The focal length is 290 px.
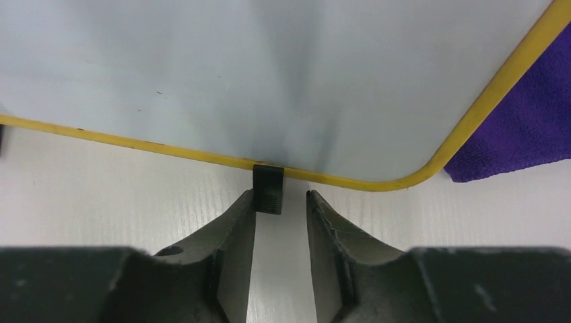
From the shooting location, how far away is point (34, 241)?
15.5cm

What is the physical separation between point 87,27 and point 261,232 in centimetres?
11.4

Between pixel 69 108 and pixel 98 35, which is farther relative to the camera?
pixel 69 108

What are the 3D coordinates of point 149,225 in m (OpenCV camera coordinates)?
(-0.072, 0.034, 0.155)

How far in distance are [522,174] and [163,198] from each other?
0.642 ft

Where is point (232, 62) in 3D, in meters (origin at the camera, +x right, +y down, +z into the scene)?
(-0.017, -0.033, 0.095)

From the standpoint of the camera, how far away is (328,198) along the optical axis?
0.512ft

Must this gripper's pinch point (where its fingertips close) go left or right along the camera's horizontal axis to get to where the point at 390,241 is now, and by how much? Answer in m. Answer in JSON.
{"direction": "right", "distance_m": 0.059}

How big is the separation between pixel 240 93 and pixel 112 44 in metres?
0.045

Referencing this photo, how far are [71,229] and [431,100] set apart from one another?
7.18 inches

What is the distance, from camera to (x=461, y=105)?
94 mm

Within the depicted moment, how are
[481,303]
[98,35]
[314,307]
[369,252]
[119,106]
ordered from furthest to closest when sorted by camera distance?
1. [314,307]
2. [119,106]
3. [98,35]
4. [369,252]
5. [481,303]

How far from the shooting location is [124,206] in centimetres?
15.6

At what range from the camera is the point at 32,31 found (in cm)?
9.9

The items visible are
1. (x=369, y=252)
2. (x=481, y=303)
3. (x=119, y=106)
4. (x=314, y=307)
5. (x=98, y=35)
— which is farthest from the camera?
(x=314, y=307)

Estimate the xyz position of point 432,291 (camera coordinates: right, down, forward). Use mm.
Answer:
(16, 14, 31)

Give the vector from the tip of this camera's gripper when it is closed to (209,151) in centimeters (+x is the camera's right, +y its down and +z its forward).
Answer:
(-3.4, -2.2, -0.9)

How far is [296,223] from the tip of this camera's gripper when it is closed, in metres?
0.019

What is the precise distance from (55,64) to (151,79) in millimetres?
38

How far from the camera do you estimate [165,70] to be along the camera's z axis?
10.2cm

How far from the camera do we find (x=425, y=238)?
155 millimetres

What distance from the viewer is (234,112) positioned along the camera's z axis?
0.375 ft

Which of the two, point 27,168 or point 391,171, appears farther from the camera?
point 27,168

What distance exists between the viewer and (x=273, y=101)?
106 mm

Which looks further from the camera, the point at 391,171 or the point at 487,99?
the point at 391,171

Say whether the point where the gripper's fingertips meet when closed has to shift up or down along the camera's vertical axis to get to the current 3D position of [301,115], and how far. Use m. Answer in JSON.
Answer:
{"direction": "up", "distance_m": 0.034}

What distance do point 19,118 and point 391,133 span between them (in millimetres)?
177
